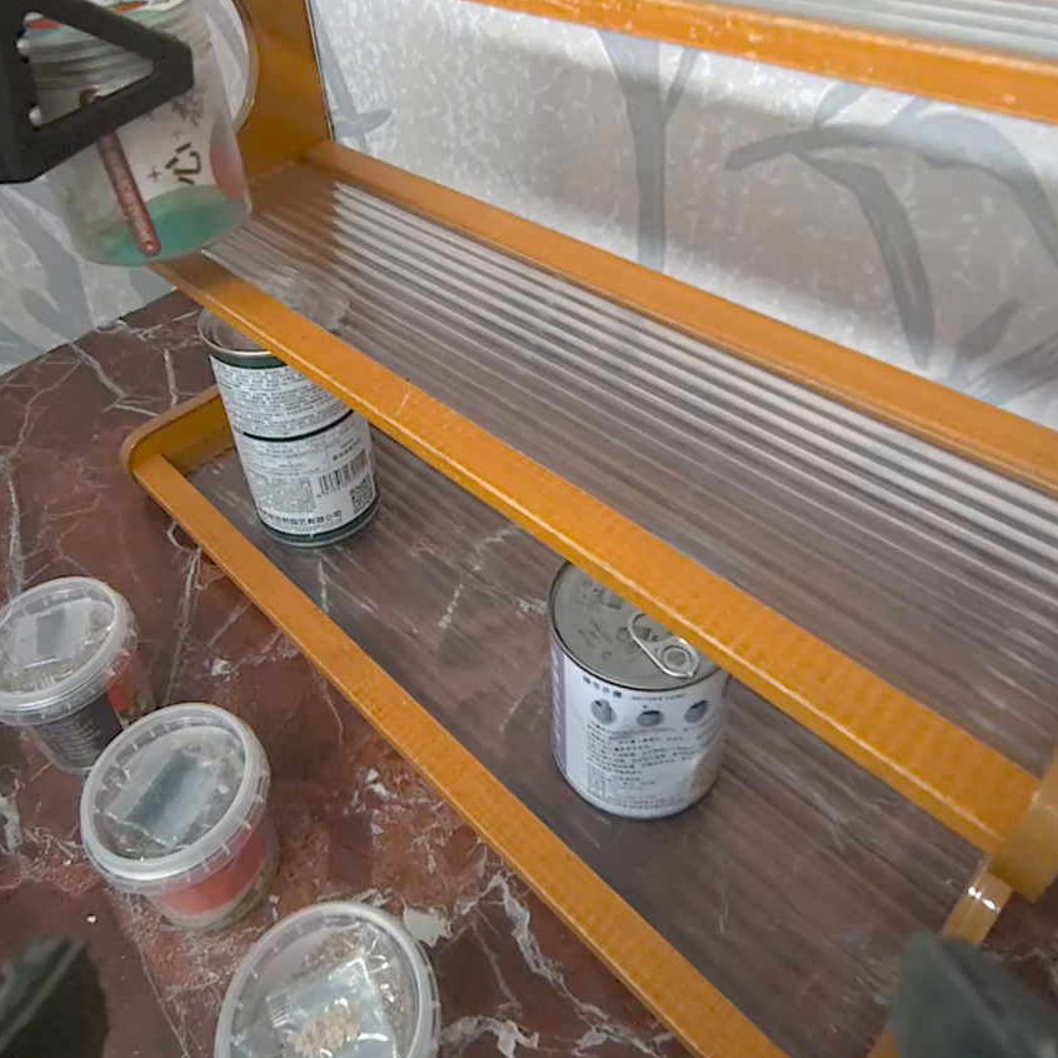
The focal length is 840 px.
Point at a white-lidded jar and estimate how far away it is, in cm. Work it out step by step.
Pixel: (325, 1038)
Edge pixels: (216, 1029), (437, 1047)
Span in pixels = sqrt((437 - 216)**2 + (1047 - 1029)**2) = 222 px
Real span ~ 7.1 cm
Distance = focal length * real span / span in pixels = 840 * 7.1 / 222 = 26.9 cm
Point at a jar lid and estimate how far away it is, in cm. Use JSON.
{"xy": [50, 648], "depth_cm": 38.8}
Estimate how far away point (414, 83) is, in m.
0.722
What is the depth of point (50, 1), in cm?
29.1
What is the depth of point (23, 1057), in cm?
8.2
